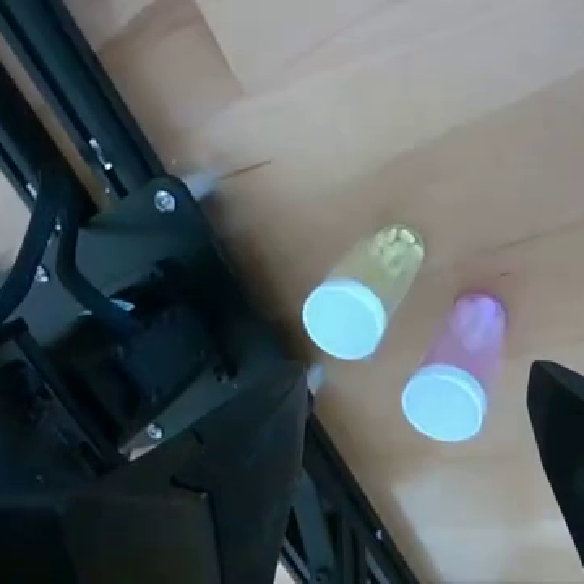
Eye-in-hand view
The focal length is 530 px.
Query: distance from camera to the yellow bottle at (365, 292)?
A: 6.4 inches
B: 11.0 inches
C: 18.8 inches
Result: A: 6.4 inches
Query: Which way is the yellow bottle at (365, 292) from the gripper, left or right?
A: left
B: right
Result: A: left
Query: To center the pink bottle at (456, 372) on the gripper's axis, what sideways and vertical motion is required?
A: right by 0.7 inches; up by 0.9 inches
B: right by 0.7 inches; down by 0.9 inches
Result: B: right by 0.7 inches; down by 0.9 inches
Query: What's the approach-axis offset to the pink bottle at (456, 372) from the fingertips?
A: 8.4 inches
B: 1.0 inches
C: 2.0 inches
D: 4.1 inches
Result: C: 2.0 inches
